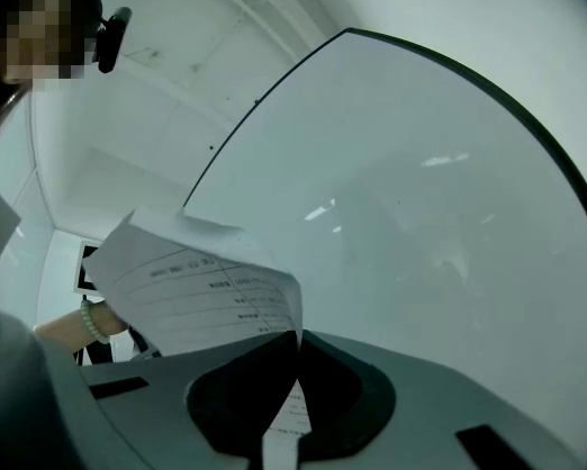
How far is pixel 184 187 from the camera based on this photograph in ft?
10.082

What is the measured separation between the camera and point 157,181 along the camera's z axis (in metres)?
2.655

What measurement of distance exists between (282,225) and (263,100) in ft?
1.424

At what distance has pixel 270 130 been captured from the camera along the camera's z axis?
37.1 cm

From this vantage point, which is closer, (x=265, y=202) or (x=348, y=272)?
(x=348, y=272)

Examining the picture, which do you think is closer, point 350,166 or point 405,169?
point 405,169

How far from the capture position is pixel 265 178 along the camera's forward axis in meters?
0.325

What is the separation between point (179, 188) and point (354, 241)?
12.315 ft

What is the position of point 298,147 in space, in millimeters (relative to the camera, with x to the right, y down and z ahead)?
(8, -151, 280)

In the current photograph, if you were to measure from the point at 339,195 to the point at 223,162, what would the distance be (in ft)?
1.575

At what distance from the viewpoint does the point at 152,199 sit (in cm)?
253.5

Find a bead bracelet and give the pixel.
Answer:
(91, 323)

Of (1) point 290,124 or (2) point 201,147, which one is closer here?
(1) point 290,124

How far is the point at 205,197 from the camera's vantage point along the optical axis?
57.7 cm

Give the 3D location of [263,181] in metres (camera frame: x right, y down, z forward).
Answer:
(-0.059, -0.106, 0.327)

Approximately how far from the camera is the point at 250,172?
1.235 ft

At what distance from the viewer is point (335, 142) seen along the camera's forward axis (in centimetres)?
22.5

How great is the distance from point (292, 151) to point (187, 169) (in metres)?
3.250
